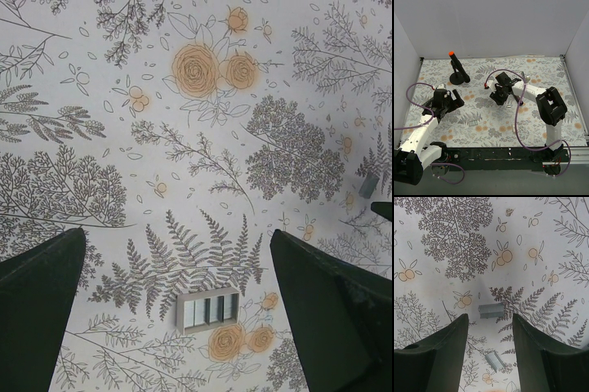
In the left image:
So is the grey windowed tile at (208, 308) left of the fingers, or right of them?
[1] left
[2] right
[2] right
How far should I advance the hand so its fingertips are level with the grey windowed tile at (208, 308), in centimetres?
1.9 cm
